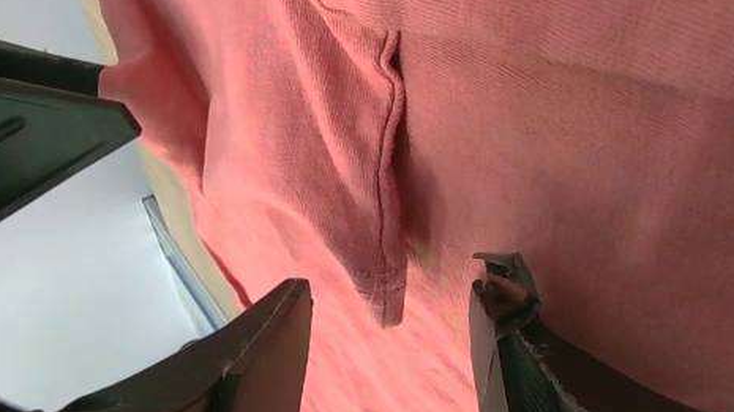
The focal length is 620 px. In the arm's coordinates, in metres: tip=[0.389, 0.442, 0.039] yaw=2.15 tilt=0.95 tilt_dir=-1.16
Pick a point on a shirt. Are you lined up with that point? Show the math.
Shirt: at (651, 29)
Where the gripper would land if lowered straight down: (388, 290)
Gap right in the image ≈ 0.041 m
Gap up in the image ≈ 0.079 m
Image right, in the arm's axes = (cos(yaw), sin(yaw)) = (cos(2.15), sin(2.15)) = (-0.547, 0.837)
Image up, in the arm's axes = (-sin(yaw), cos(yaw)) = (-0.837, -0.547)
Move = gap right × image right + gap up × image up = 0.041 × (-0.547, 0.837) + 0.079 × (-0.837, -0.547) = (-0.089, -0.009) m
Goal = tip + move = (0.389, 0.442) + (-0.089, -0.009) = (0.300, 0.433) m
Length of the move = √((-0.089)² + (-0.009)²) = 0.089 m
Lined up (within 0.02 m)? 0.089 ≥ 0.02, so no
